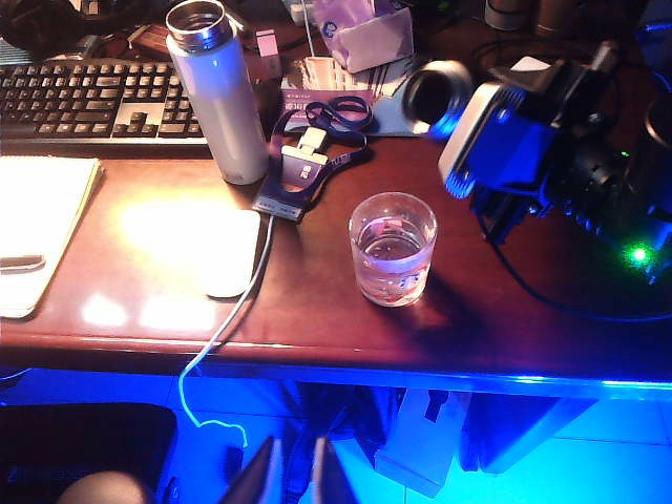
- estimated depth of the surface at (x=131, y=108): 24.8 inches
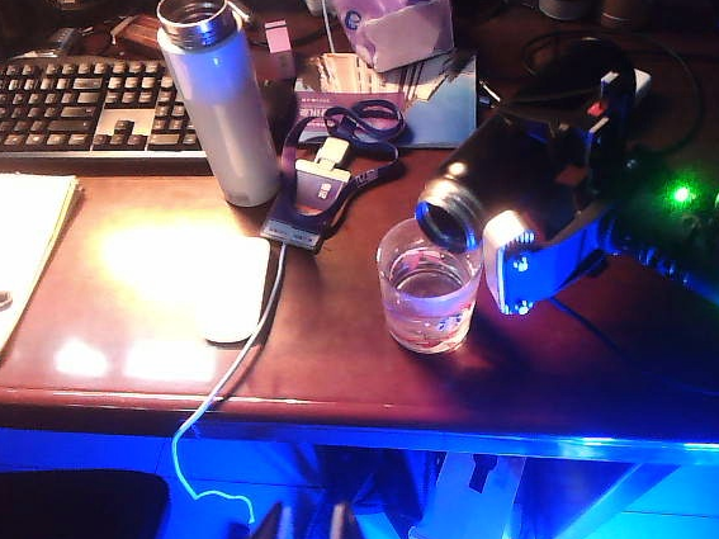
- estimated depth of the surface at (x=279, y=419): 18.4 inches
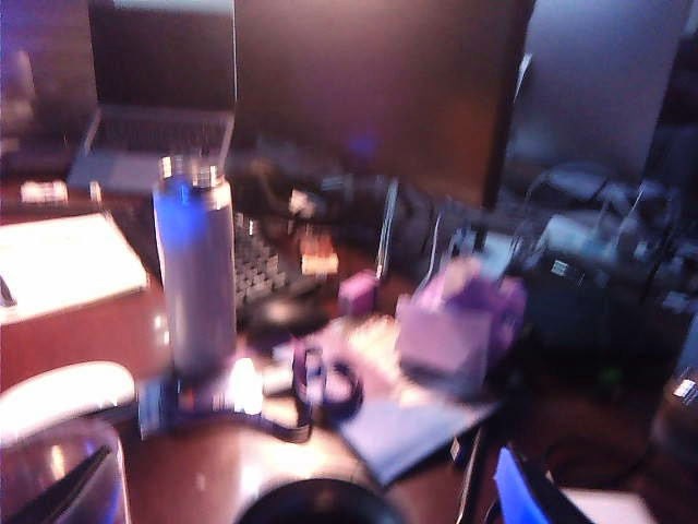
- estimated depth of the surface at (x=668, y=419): 16.6 inches
